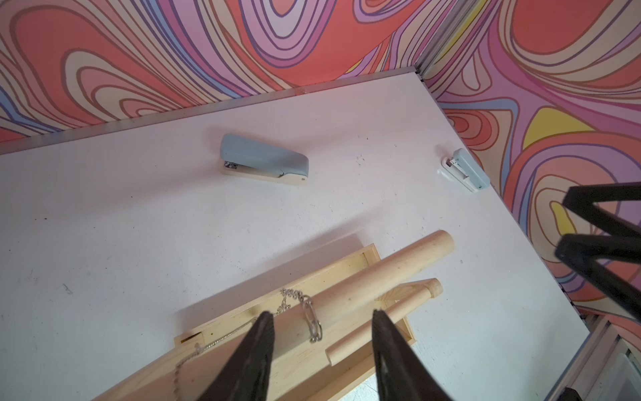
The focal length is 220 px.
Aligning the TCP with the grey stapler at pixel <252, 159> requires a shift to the left.
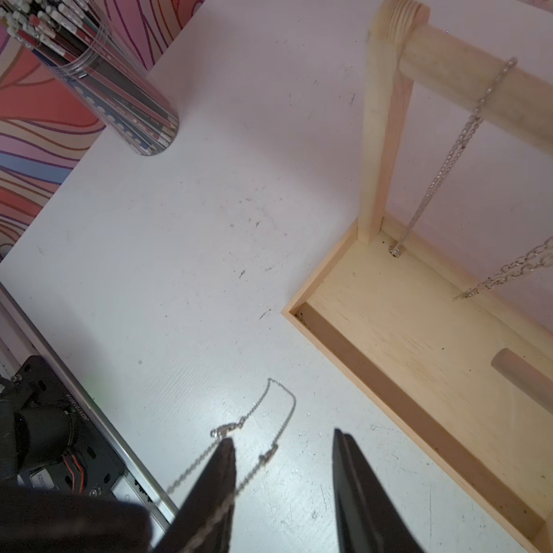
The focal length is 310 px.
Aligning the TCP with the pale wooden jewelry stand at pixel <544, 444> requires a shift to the right.
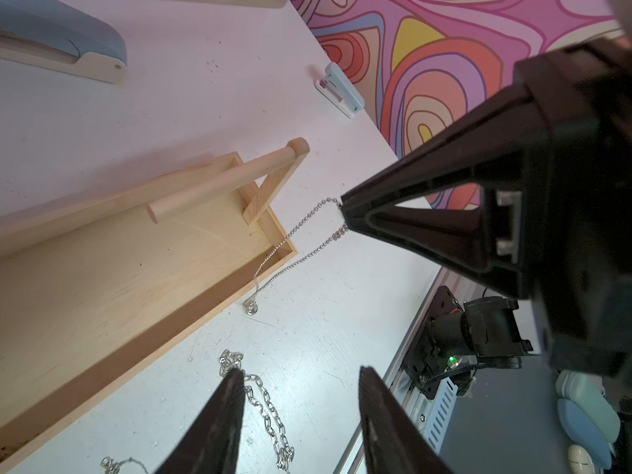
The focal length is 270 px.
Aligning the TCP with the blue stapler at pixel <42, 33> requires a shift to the left.
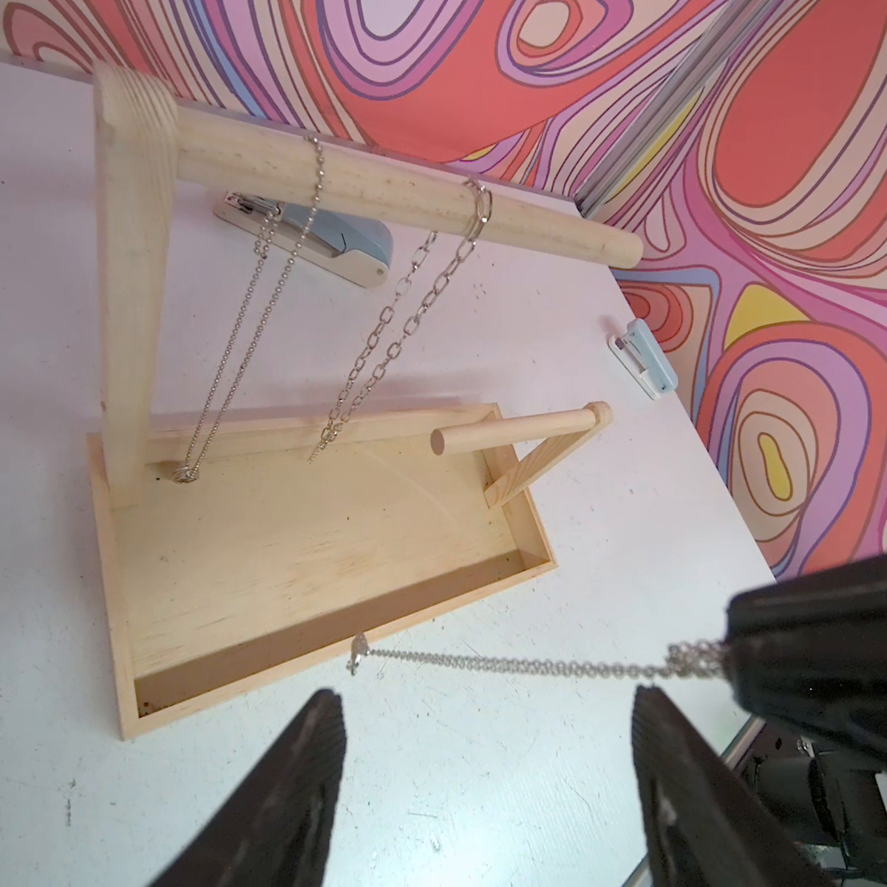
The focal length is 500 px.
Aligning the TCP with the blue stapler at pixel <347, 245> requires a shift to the left.
